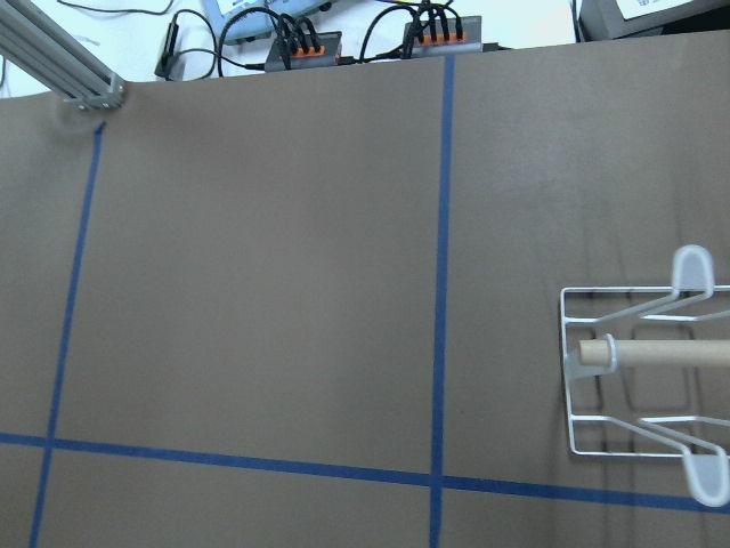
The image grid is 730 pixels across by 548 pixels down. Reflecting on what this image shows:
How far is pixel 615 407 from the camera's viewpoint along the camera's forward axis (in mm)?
418

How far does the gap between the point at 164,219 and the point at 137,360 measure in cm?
14.9

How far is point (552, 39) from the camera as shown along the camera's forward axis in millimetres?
607

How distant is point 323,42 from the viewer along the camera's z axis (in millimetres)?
655

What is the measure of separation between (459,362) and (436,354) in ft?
0.068

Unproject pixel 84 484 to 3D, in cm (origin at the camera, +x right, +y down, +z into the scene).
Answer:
(-27.6, 20.8, 51.5)

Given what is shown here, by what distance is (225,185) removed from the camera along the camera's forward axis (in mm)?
553

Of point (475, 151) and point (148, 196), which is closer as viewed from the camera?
point (475, 151)

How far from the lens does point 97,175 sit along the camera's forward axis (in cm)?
59.6

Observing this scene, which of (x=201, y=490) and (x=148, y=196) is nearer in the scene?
(x=201, y=490)

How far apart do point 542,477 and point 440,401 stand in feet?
0.323

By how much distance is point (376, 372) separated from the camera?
0.471 m

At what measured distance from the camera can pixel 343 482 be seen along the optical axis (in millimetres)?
457

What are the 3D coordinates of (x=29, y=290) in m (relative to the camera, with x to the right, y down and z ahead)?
(-0.375, 0.020, 0.584)

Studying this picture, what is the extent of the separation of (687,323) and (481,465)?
0.199 m

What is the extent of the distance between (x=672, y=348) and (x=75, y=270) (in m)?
0.565

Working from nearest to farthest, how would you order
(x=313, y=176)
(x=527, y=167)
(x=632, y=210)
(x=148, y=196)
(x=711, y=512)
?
(x=711, y=512)
(x=632, y=210)
(x=527, y=167)
(x=313, y=176)
(x=148, y=196)

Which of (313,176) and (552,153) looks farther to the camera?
(313,176)

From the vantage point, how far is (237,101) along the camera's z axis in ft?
1.877

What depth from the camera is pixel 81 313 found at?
1.840ft

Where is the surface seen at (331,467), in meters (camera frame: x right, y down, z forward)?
(-0.031, 0.171, 0.462)

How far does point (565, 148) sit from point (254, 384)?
1.174 feet

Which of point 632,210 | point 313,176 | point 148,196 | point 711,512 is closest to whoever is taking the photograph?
point 711,512
